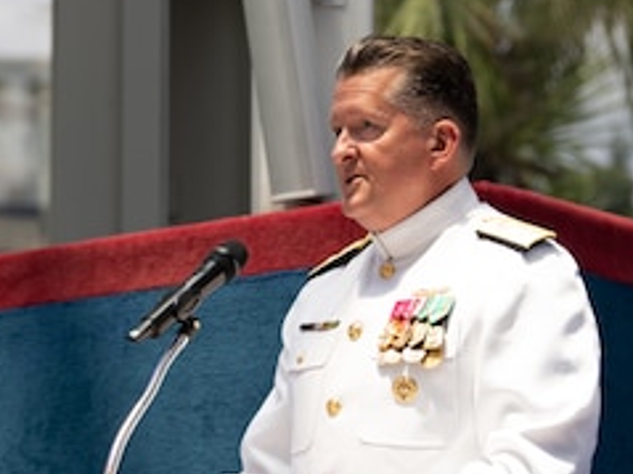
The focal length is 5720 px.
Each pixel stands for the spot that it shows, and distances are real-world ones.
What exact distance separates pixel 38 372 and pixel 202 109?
7.30 metres

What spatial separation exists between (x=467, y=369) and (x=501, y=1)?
73.2 feet

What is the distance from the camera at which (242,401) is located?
35.0 feet

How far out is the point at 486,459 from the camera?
296 inches

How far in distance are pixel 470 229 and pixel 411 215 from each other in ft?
0.34

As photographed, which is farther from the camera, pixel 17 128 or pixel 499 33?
pixel 499 33

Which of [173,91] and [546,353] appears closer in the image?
[546,353]

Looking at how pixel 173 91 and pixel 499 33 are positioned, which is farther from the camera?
pixel 499 33

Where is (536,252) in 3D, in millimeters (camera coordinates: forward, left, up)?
(7949, -305, -22)

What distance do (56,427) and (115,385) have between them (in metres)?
0.22

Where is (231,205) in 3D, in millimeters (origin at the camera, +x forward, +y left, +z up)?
(18425, 273, 102)

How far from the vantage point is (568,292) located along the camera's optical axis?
781 centimetres

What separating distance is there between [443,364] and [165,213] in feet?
29.8

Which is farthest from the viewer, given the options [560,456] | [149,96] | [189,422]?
[149,96]

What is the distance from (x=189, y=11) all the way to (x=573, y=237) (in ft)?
26.2

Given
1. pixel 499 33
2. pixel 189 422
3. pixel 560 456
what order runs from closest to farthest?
pixel 560 456
pixel 189 422
pixel 499 33

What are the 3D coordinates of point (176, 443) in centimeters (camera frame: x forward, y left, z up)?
(1082, 27, -39)

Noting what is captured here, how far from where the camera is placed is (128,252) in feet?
36.3

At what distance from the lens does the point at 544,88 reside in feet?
102

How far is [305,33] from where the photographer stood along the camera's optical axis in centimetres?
1298

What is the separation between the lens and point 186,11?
18.5m

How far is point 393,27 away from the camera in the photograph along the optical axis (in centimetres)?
2898

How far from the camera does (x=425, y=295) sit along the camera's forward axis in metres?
8.03
